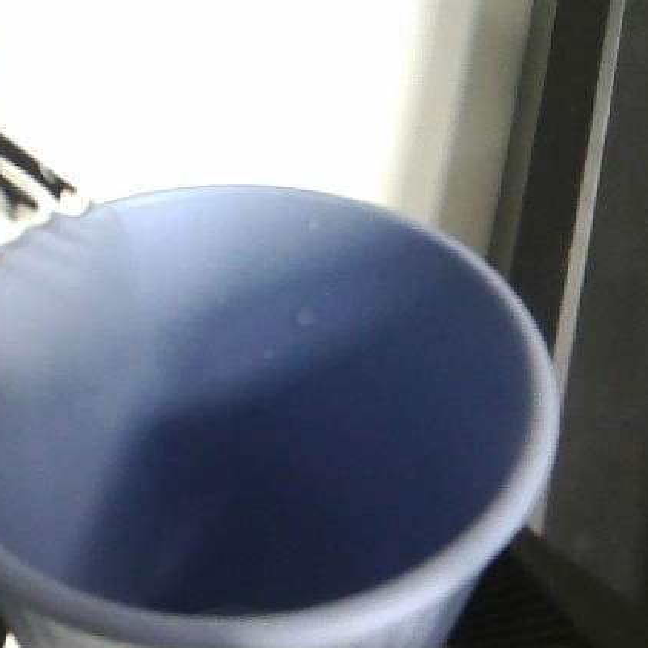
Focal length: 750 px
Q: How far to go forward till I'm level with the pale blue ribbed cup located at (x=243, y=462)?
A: 1.2 in
